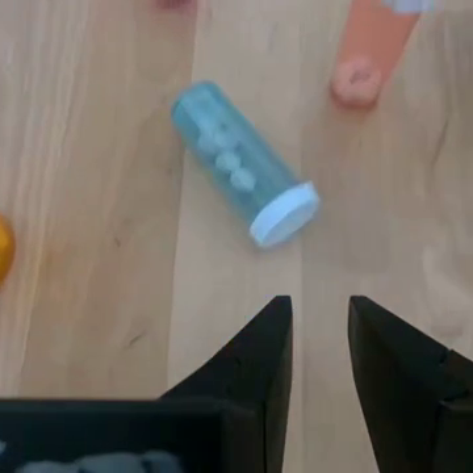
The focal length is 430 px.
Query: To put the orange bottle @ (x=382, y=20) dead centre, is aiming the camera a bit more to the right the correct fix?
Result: yes
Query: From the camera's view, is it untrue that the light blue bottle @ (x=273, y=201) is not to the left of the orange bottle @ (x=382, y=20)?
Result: yes
